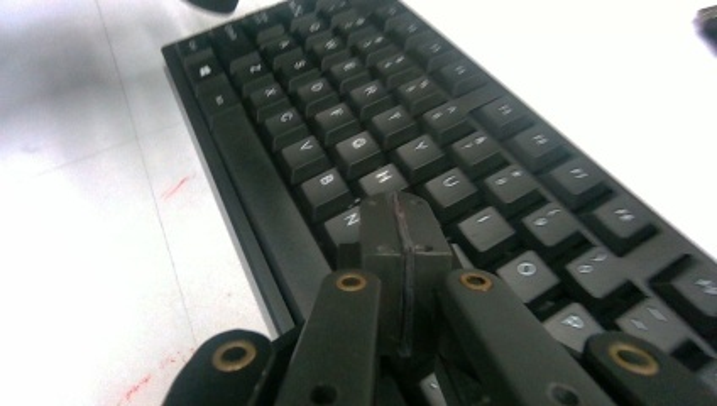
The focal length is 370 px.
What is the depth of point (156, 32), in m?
0.224
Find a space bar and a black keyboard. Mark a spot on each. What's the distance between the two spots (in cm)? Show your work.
Space bar: at (291, 252), depth ≈ 12.2 cm
Black keyboard: at (344, 109), depth ≈ 15.4 cm
Offset across the image ≈ 5.8 cm
Depth offset = 15.4 - 12.2 = 3.2 cm
Distance = sqrt(offset across the image^2 + depth offset^2) = sqrt(5.8^2 + 3.2^2) = 6.6 cm
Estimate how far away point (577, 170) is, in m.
0.130
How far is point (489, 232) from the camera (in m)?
0.119
